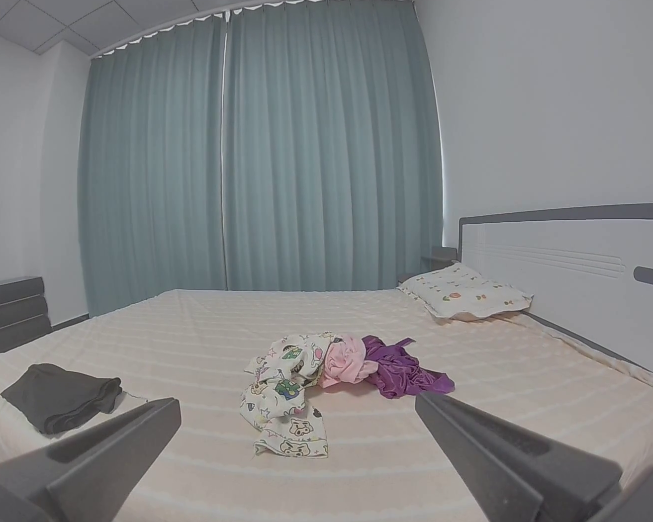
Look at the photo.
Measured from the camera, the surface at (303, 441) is 0.391 metres away.
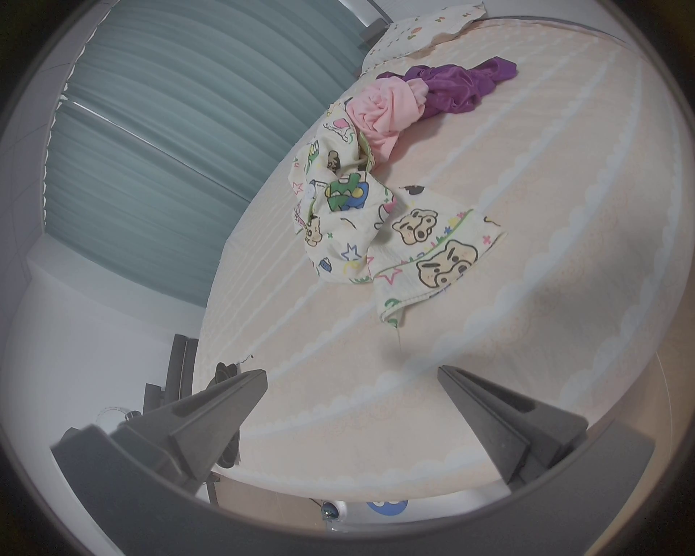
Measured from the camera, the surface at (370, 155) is 0.216 metres away.
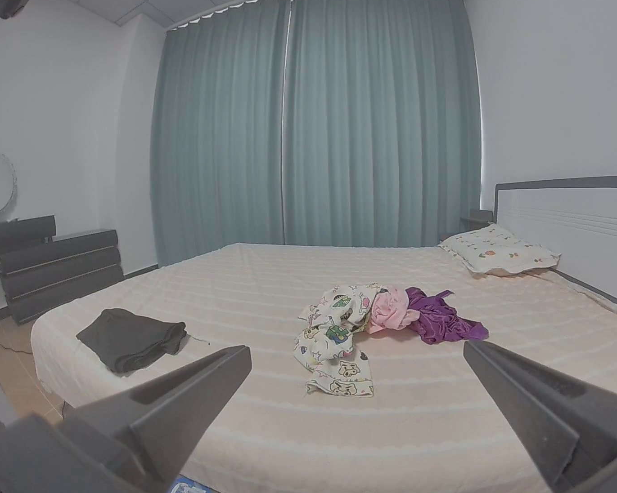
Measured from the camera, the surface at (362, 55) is 1.582 metres away.
